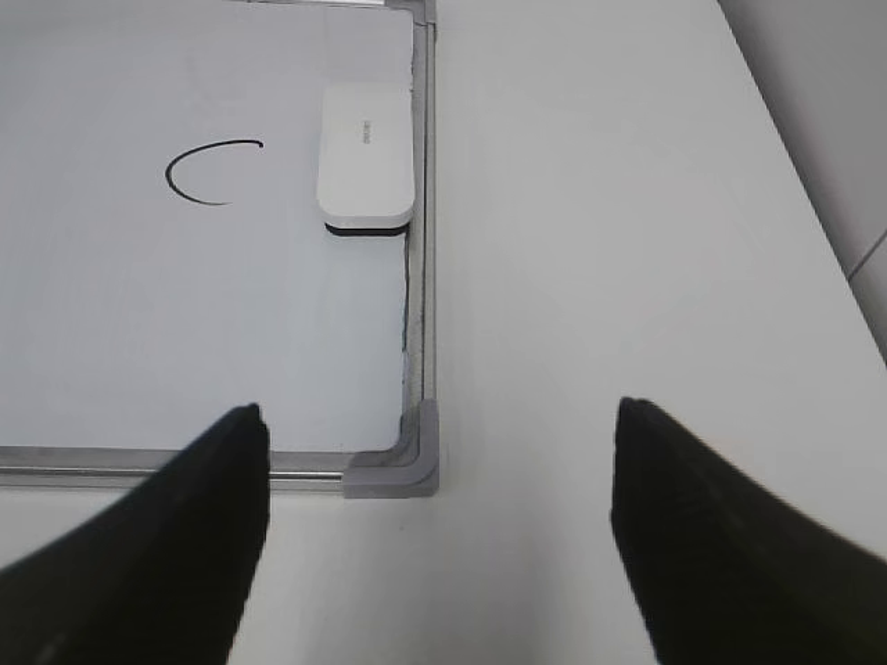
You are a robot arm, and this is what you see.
Tell me the distance from the viewpoint to the eraser at 366,154. Give it in mm. No need to be exact.
=> 454 mm
Is the eraser at 366,154 left or right of the gripper, and by how much (mm)? No need to be exact.
=> left: 42 mm
